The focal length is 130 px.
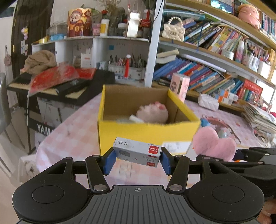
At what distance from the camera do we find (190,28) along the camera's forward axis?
1.882 ft

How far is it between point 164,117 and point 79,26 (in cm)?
84.5

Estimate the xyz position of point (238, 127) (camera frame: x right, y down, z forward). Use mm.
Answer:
(540, 46, 545)

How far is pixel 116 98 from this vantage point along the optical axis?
1.428ft

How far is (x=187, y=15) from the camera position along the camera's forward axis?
0.51m

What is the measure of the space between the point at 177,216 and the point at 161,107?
0.38 m

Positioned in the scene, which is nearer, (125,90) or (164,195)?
(164,195)

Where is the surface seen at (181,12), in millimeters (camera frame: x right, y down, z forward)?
(238, -590, 497)

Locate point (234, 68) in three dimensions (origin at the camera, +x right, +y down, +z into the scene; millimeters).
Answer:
(708, -374, 712)

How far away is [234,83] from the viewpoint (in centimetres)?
67.1

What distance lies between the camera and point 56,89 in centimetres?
51.9

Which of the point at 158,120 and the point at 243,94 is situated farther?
the point at 243,94

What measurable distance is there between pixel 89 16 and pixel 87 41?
0.992ft

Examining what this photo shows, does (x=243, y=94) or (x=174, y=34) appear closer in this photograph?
(x=174, y=34)

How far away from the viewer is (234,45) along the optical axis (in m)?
0.54

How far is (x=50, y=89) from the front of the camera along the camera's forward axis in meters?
0.57

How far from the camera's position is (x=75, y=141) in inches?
12.96

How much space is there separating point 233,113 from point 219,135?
1.510 feet

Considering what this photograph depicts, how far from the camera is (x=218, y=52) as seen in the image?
602 mm

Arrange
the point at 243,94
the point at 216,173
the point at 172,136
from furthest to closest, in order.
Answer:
the point at 243,94, the point at 172,136, the point at 216,173

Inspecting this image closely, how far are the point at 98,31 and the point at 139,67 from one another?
1.320 ft

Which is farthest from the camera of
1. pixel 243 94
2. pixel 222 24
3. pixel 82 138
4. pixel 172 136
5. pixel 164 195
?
pixel 243 94

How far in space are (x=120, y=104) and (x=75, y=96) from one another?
0.26 meters
